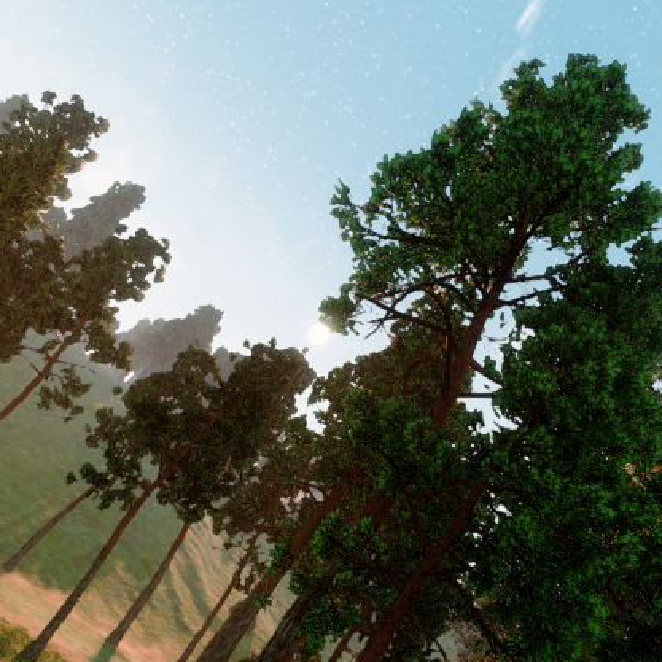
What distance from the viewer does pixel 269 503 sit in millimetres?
50602

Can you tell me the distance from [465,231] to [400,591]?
657 inches

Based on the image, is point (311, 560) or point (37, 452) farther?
point (37, 452)

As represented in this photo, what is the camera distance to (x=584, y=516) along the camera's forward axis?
15476mm

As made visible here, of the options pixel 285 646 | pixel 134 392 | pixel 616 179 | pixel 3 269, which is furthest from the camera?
pixel 3 269

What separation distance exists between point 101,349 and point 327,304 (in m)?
26.4

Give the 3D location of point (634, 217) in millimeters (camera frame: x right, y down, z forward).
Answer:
(12558, -4597, 21056)

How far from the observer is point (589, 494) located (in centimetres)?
1425

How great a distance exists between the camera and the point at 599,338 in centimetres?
1860

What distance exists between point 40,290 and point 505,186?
43125 millimetres

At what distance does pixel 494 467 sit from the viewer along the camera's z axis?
60.0 ft

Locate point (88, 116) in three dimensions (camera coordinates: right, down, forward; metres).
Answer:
(-29.49, -25.72, 67.01)

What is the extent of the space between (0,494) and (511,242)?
53183 millimetres

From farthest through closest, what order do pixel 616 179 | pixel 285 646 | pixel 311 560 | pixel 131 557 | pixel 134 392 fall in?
pixel 131 557 → pixel 134 392 → pixel 311 560 → pixel 616 179 → pixel 285 646

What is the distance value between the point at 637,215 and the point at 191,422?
30.1m

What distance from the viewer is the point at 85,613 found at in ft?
138

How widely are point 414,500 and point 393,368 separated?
427 inches

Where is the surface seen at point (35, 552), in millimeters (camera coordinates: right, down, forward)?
(-27065, 20606, 46234)

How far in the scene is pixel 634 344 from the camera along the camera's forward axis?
1105 inches

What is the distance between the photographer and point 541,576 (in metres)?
17.3

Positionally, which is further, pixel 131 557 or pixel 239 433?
pixel 131 557

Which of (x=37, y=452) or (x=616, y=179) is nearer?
(x=616, y=179)

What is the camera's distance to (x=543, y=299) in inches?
830
